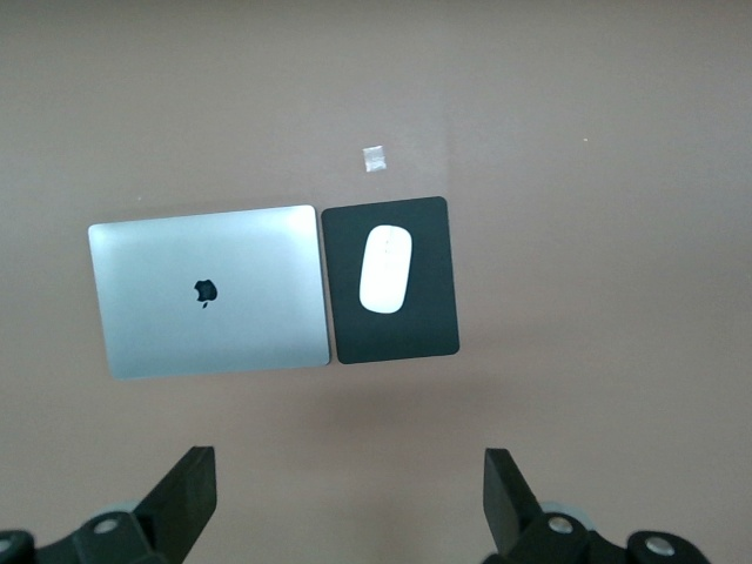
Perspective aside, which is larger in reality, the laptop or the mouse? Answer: laptop
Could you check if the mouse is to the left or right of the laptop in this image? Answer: right
